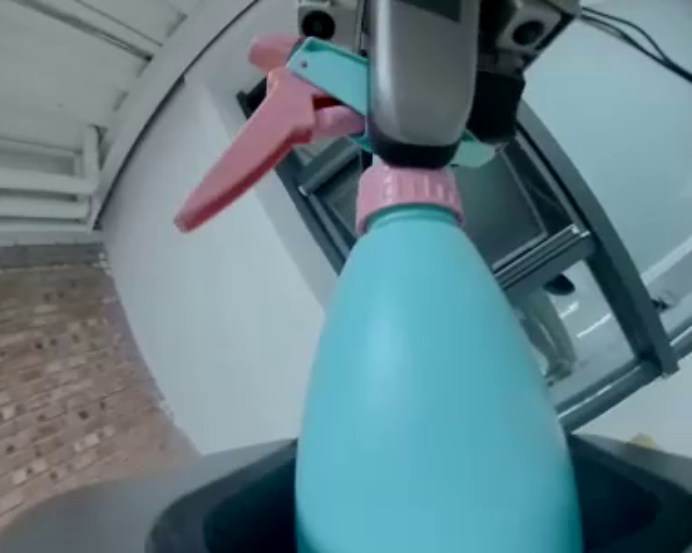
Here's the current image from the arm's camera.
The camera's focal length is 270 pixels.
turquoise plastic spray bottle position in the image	<428, 442>
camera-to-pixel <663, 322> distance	78.6 centimetres
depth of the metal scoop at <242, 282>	not in view
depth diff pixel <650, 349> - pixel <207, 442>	-63.3 centimetres
